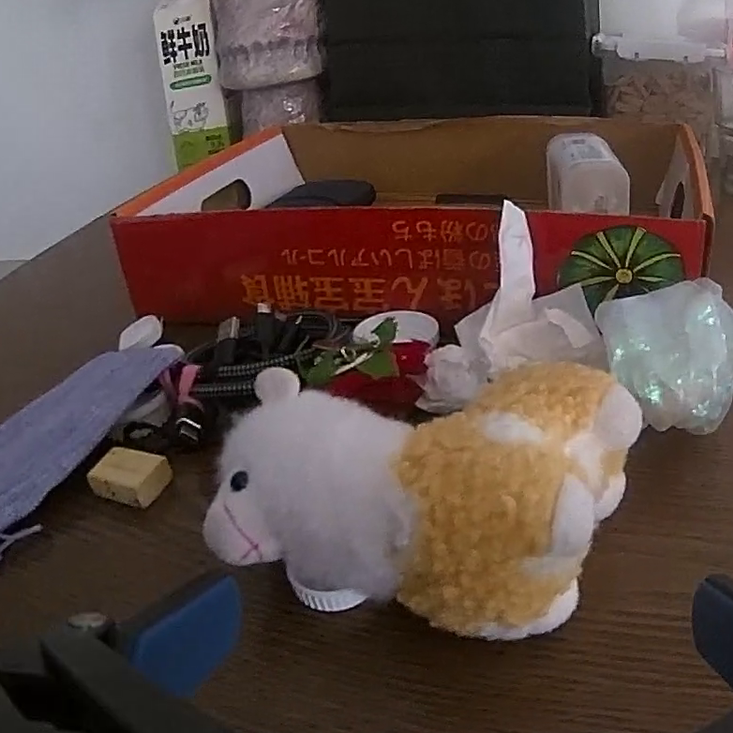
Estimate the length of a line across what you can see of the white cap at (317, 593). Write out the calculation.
Real size: about 2.0 cm
Edges: (291, 585), (356, 606)
Size in pixels = sqrt((356 - 291)^2 + (606 - 585)^2) = 68 px
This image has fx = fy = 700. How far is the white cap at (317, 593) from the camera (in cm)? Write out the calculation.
Distance from the camera = focal length * real size / size in pixels = 700 * 2.0 / 68 = 20.6 cm
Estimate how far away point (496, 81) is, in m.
0.59
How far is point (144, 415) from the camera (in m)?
0.29
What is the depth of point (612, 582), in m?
0.22
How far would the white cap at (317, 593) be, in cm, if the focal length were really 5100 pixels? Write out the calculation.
Distance from the camera = focal length * real size / size in pixels = 5100 * 2.0 / 68 = 150.0 cm
